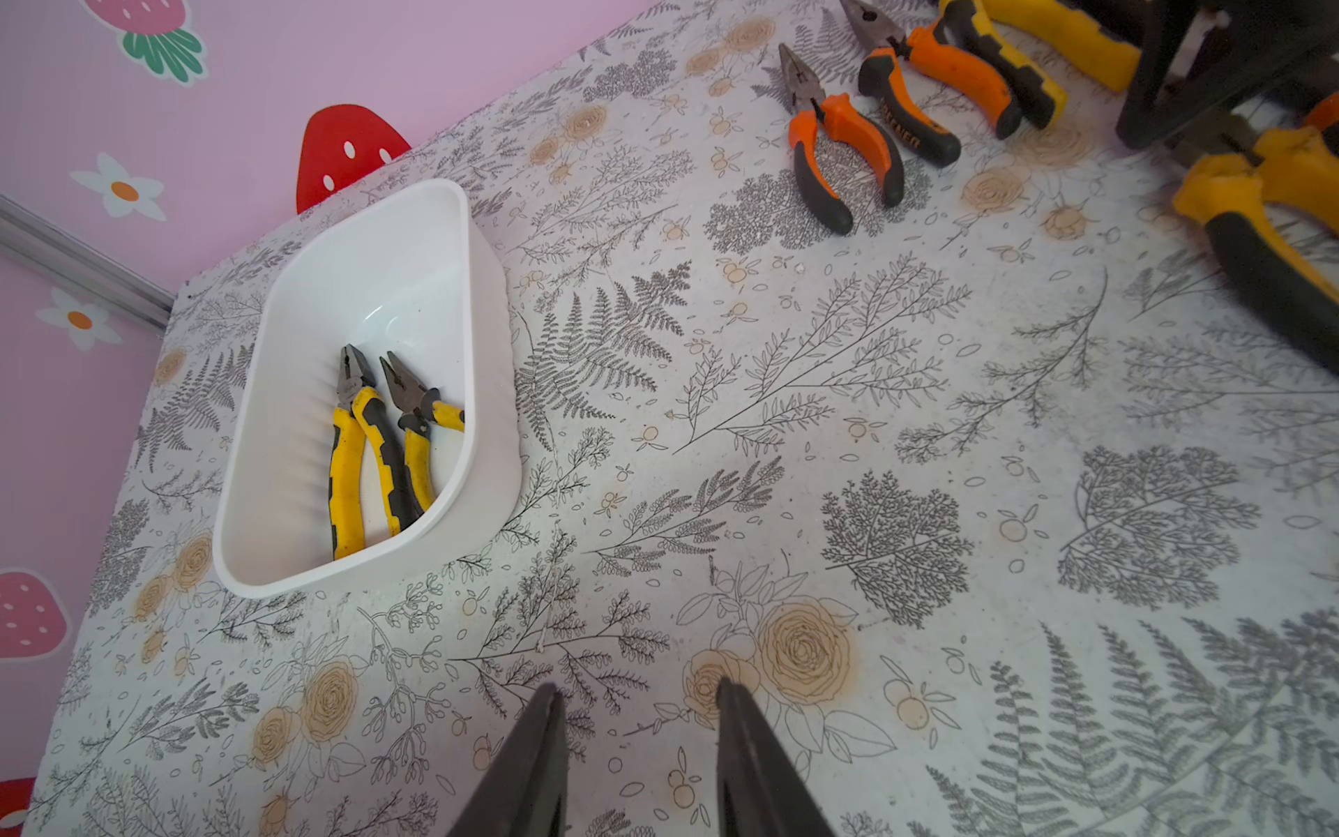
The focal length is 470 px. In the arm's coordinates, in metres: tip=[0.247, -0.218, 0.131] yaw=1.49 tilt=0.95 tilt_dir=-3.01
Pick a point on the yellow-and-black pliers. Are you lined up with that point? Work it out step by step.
Yellow-and-black pliers: at (420, 402)
Spot straight below the gripper: (737, 687)
Offset right in the image ≈ -0.187 m
Offset up in the image ≈ 0.153 m
Image right, in the arm's axes = (cos(yaw), sin(yaw)) = (cos(1.49), sin(1.49)) = (0.081, 0.997)
Image up, in the arm's axes = (-sin(yaw), cos(yaw)) = (-0.997, 0.081)
Move = offset right * image right + offset up * image up = -0.187 * (0.081, 0.997) + 0.153 * (-0.997, 0.081) = (-0.168, -0.174) m
Target = tip + move = (0.247, -0.218) + (-0.168, -0.174) = (0.079, -0.392) m
Distance to move = sqrt((-0.168)^2 + (-0.174)^2) = 0.242 m
Lined up (within 0.02 m)? 0.242 >= 0.02, so no
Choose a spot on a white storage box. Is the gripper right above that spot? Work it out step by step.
White storage box: at (397, 280)
Spot straight below the gripper: (737, 687)
Offset right in the image ≈ -0.233 m
Offset up in the image ≈ 0.260 m
Image right, in the arm's axes = (cos(yaw), sin(yaw)) = (cos(1.49), sin(1.49)) = (0.081, 0.997)
Image up, in the arm's axes = (-sin(yaw), cos(yaw)) = (-0.997, 0.081)
Move = offset right * image right + offset up * image up = -0.233 * (0.081, 0.997) + 0.260 * (-0.997, 0.081) = (-0.278, -0.211) m
Target = tip + move = (0.247, -0.218) + (-0.278, -0.211) = (-0.031, -0.429) m
Distance to move = sqrt((-0.278)^2 + (-0.211)^2) = 0.349 m
Lined up (within 0.02 m)? 0.349 >= 0.02, so no
